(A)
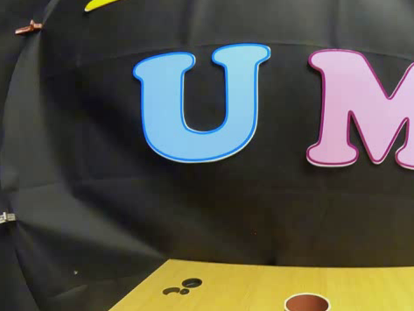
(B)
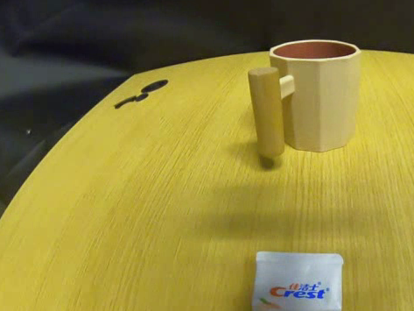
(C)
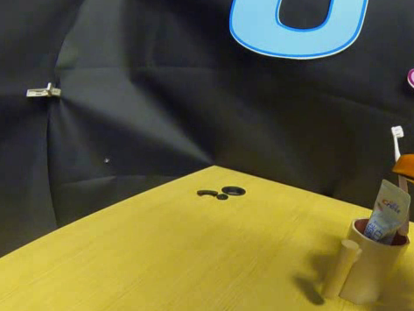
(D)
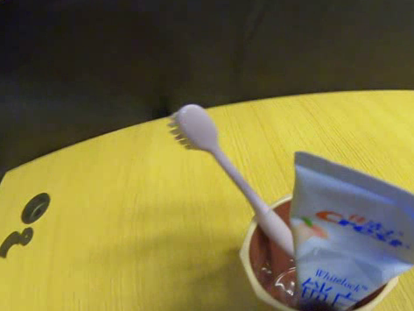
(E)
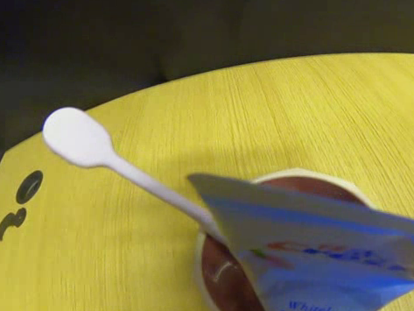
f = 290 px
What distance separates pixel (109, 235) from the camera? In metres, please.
It's about 0.228 m away.
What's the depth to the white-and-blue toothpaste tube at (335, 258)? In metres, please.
Depth: 0.043 m.
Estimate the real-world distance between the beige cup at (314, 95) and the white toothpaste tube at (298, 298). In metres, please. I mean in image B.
It comes to 0.169 m.
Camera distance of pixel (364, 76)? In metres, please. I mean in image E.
0.308 m, roughly.
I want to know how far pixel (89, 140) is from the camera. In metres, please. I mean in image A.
Roughly 0.756 m from the viewpoint.
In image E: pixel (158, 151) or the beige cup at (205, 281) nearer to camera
The beige cup at (205, 281), it seems.
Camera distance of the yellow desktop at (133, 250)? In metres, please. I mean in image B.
Approximately 0.209 m.
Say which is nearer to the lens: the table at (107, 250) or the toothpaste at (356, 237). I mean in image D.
Looks like the toothpaste.
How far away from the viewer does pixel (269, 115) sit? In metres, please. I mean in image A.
0.607 m, roughly.
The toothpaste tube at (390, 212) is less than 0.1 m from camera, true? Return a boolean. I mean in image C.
false
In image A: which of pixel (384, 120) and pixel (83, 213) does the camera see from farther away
Pixel (83, 213), it's more distant.
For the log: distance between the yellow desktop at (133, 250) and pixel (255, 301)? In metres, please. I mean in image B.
They're about 0.124 m apart.
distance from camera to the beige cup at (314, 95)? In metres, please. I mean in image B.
0.207 m.
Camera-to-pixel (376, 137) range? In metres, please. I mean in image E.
0.231 m, roughly.
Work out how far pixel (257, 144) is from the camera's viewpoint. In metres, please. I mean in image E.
Depth: 0.257 m.
